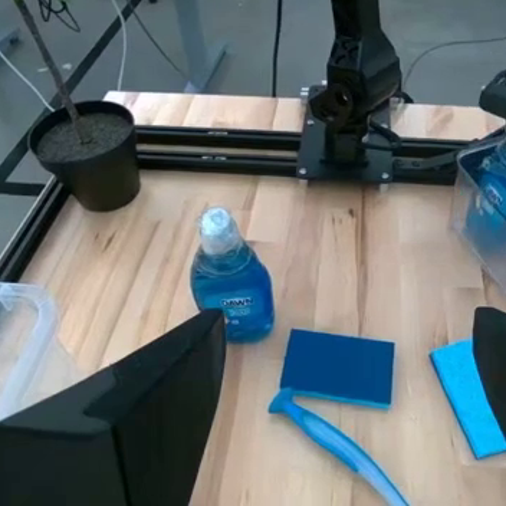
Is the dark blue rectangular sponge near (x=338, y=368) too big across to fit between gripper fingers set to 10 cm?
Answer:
No
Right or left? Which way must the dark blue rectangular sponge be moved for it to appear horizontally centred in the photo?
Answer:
Left
